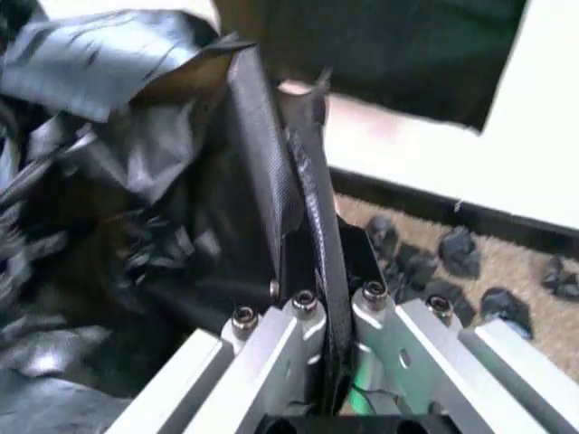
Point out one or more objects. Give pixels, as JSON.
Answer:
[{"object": "garbage bag", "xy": [262, 163]}]

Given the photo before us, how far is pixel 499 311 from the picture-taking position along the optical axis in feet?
1.379

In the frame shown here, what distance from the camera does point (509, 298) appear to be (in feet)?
1.404

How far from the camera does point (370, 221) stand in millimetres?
530

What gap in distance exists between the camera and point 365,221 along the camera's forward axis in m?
0.534
